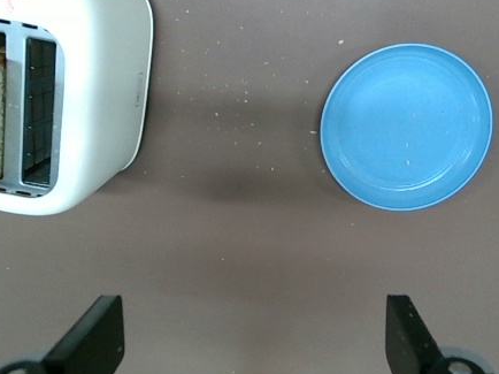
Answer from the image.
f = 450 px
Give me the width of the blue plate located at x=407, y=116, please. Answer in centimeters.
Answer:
19.7
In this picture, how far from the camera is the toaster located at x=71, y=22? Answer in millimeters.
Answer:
354
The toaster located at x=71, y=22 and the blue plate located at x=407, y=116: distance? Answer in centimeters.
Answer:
36.6
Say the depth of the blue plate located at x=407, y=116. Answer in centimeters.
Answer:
52.7
